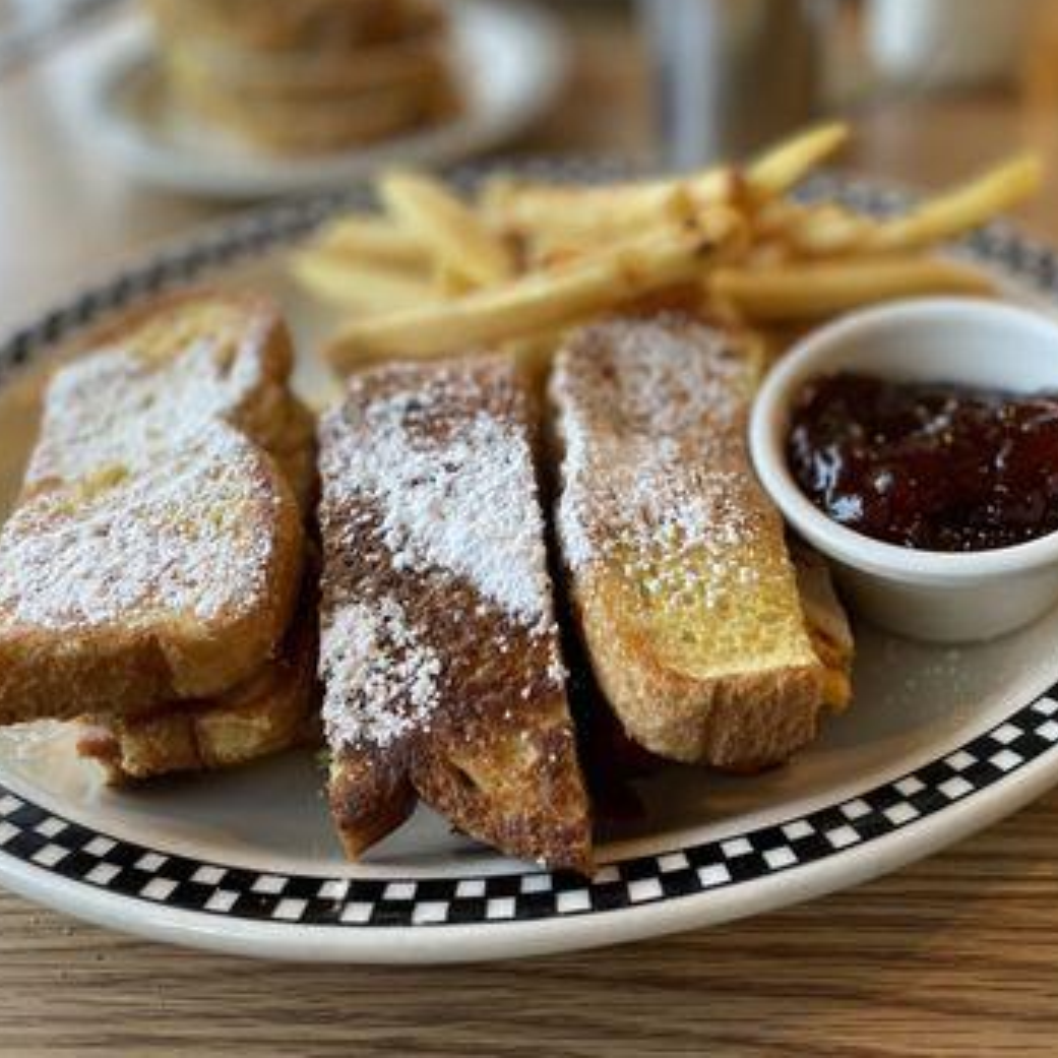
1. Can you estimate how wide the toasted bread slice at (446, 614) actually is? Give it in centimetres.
About 4 cm
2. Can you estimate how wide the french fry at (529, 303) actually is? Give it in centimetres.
About 1 cm
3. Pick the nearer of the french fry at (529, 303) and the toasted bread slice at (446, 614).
The toasted bread slice
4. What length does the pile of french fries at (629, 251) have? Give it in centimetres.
About 16 cm
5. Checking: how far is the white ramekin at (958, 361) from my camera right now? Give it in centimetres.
About 45 cm
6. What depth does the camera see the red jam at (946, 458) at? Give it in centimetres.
About 41 cm
